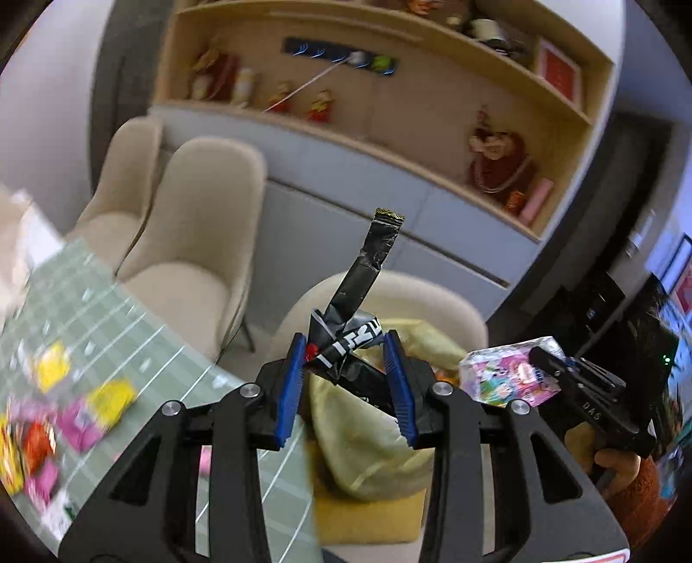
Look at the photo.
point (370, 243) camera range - 136 millimetres
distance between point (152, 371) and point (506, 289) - 1001 millimetres
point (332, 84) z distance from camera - 859 millimetres
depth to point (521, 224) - 746 millimetres
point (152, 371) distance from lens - 260 millimetres
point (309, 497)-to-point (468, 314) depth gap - 195 millimetres
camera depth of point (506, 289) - 819 millimetres
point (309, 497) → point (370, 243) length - 278 millimetres
